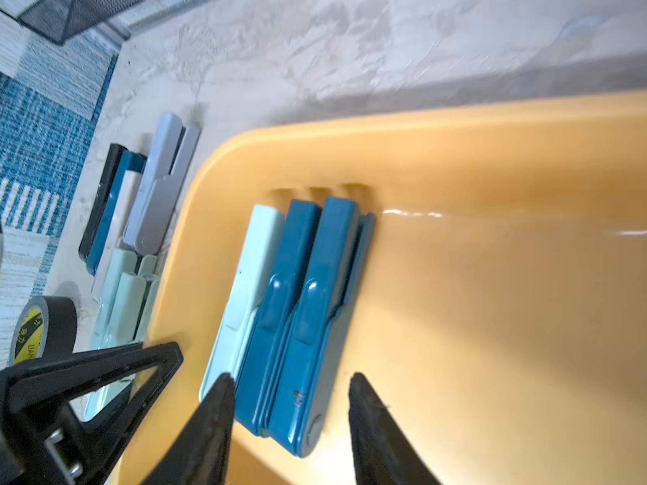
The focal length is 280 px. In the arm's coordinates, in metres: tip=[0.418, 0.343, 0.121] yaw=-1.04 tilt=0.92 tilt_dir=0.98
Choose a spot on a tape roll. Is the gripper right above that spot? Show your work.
Tape roll: pixel (43, 329)
Where the gripper would land: (369, 370)
Offset right in the picture ≈ -0.393 m
Offset up in the picture ≈ 0.024 m
Picture right, in the arm's axes = (cos(yaw), sin(yaw)) = (cos(-1.04), sin(-1.04)) = (0.506, -0.862)
Picture up, in the arm's axes = (-sin(yaw), cos(yaw)) = (0.862, 0.506)
Move = offset right * picture right + offset up * picture up = -0.393 * (0.506, -0.862) + 0.024 * (0.862, 0.506) = (-0.178, 0.351) m
Goal = tip + move = (0.418, 0.343) + (-0.178, 0.351) = (0.240, 0.694) m
Length of the move = sqrt((-0.178)^2 + 0.351^2) = 0.394 m
Lined up (within 0.02 m)? 0.394 >= 0.02, so no
